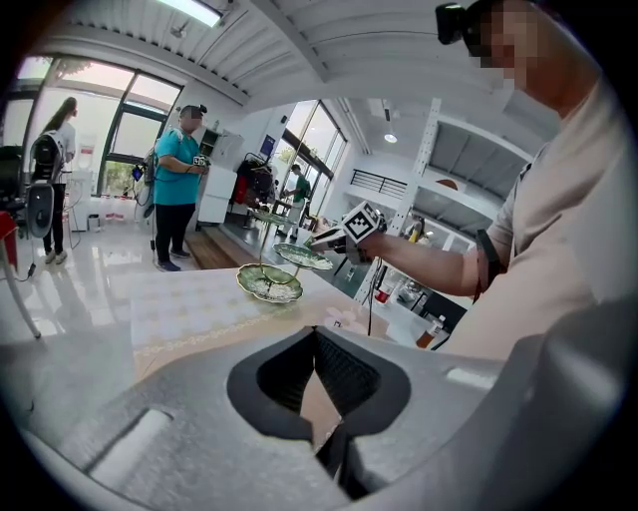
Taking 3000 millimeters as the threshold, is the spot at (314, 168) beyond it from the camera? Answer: Yes
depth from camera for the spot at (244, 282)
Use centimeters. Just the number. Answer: 48.8
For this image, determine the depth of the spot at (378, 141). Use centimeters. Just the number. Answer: 527.1
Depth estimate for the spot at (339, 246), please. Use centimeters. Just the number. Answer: 40.4
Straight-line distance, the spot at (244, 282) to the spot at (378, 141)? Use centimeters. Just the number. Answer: 741.9
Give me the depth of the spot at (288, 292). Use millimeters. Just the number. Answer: 550
